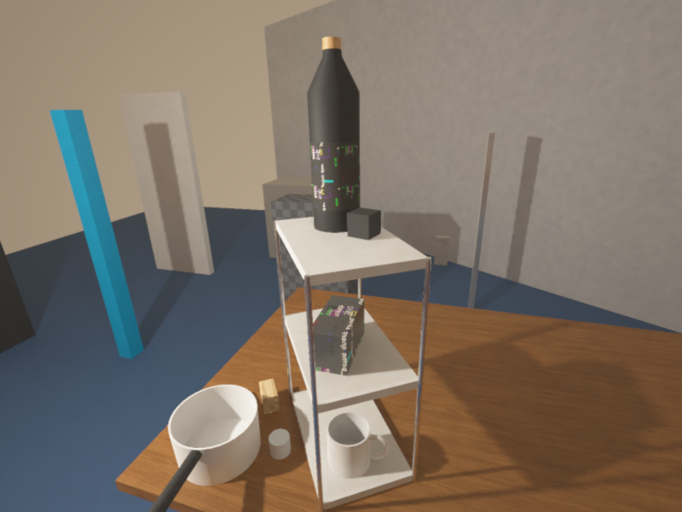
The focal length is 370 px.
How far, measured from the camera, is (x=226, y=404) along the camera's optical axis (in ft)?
2.73

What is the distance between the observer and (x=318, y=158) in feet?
2.03

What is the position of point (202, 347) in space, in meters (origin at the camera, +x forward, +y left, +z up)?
(2.339, 0.885, -0.586)

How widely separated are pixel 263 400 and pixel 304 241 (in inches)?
17.31

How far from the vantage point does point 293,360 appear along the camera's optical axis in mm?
1045

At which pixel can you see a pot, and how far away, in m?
(210, 428), 0.817 m

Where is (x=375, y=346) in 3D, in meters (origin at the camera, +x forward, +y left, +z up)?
(0.701, -0.066, -0.174)

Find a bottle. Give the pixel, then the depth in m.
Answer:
(333, 140), 0.599 m

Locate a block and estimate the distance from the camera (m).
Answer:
[268,396], 0.847 m

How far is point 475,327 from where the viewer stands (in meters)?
1.18

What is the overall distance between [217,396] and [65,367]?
196.5 centimetres

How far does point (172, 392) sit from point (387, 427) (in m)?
1.58

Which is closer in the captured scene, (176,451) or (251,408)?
(176,451)

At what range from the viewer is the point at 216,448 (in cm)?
66.4

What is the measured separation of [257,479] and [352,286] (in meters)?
1.48

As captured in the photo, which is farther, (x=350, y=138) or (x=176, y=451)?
(x=176, y=451)

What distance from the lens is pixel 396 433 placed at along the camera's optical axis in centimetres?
79.7

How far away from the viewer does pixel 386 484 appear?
674mm

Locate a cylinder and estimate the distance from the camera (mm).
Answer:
[280,444], 734 mm

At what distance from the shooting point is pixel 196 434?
0.80 m

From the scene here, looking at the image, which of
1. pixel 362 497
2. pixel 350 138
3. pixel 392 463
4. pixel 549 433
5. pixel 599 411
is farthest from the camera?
pixel 599 411
